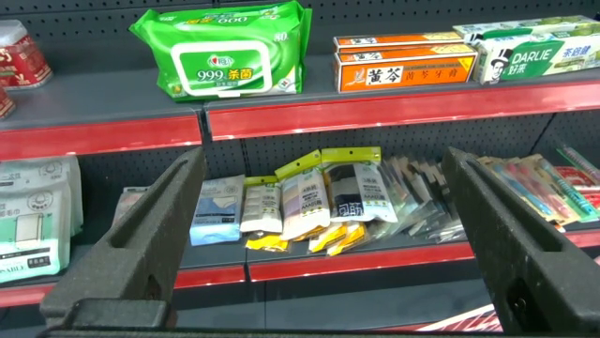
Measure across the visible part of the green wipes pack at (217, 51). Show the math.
Physical size ≈ 18.4 cm
Endpoints: (154, 56), (305, 46)
Size in pixels = √((305 − 154)² + (56 − 46)²) = 151 px
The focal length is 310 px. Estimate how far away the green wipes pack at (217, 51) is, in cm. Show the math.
Distance from the camera = focal length × physical size / size in pixels = 310 × 18.4 / 151 = 37.8 cm
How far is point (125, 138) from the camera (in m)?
0.425
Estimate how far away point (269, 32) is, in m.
0.361
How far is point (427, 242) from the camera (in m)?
0.719
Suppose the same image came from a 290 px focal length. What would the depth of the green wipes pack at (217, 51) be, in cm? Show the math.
Distance from the camera = focal length × physical size / size in pixels = 290 × 18.4 / 151 = 35.3 cm
